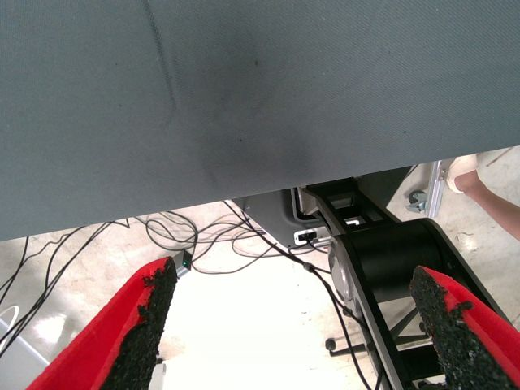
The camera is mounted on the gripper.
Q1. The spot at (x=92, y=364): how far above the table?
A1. 146 millimeters

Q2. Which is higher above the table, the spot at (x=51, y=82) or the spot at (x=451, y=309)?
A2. The spot at (x=451, y=309)

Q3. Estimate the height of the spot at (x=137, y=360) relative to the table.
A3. 142 millimeters

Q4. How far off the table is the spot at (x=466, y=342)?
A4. 148 millimeters

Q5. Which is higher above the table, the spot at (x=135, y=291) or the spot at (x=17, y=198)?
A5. The spot at (x=135, y=291)

